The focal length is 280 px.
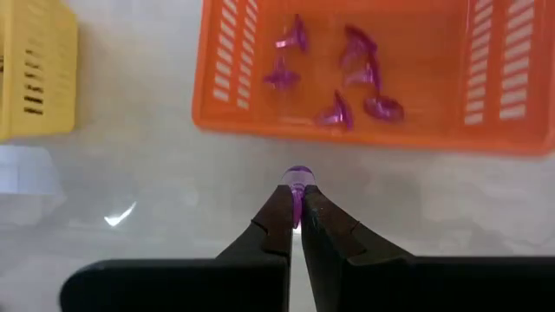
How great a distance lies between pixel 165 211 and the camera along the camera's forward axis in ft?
0.648

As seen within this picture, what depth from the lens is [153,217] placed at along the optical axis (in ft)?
0.653

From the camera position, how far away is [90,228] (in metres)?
0.209

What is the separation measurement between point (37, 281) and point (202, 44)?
228mm

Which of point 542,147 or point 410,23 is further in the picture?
point 410,23

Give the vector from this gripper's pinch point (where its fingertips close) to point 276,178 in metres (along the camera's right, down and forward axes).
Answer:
(-0.010, -0.003, 0.074)

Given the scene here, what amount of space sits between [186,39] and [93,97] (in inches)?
3.36

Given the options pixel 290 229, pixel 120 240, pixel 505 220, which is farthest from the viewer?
pixel 120 240

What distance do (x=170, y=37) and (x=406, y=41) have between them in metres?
0.158

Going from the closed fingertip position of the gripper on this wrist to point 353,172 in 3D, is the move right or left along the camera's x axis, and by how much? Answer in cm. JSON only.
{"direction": "right", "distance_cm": 3.7}

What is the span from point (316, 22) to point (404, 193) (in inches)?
4.70

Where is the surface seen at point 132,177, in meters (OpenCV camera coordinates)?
(-0.104, 0.016, 0.203)

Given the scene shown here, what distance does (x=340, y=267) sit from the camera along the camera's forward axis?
0.212ft

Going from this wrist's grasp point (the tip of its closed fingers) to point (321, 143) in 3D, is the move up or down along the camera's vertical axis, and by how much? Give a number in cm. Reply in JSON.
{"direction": "up", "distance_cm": 2.6}

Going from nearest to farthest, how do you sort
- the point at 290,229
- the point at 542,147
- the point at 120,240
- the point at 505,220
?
the point at 290,229, the point at 542,147, the point at 505,220, the point at 120,240

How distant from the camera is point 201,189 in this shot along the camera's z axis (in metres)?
0.193

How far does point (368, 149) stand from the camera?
17.3 centimetres

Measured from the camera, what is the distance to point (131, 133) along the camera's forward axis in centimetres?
20.4

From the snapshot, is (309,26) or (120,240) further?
(120,240)

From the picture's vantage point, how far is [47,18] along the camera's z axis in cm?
17.9

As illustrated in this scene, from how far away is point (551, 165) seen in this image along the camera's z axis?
6.11 inches

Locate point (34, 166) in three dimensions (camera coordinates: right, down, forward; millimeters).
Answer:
(-191, 10, 220)

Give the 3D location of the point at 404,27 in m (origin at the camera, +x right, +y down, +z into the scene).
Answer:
(0.078, -0.077, 0.169)

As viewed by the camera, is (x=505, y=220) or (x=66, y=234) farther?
(x=66, y=234)

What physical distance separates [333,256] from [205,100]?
0.098m

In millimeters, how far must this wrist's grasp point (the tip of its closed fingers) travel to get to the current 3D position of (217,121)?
57

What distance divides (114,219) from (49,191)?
0.200ft
